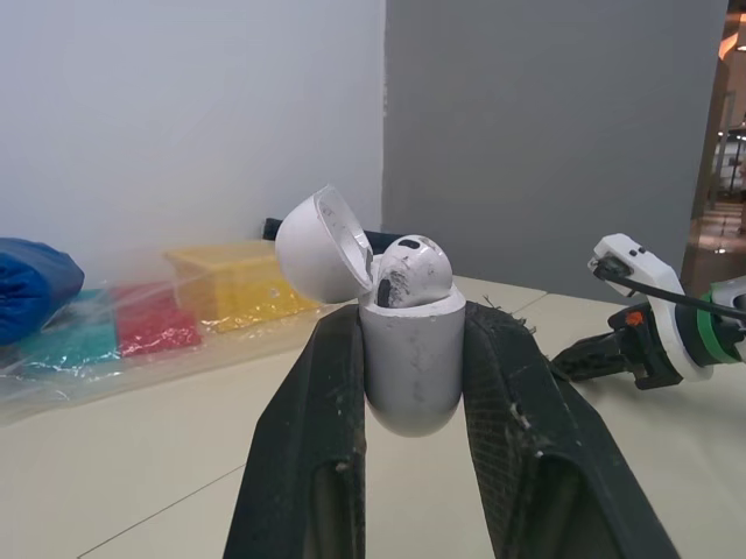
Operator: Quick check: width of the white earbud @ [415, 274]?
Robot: Something like 1.3 cm.
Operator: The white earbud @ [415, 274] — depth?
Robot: 8.2 cm from the camera.
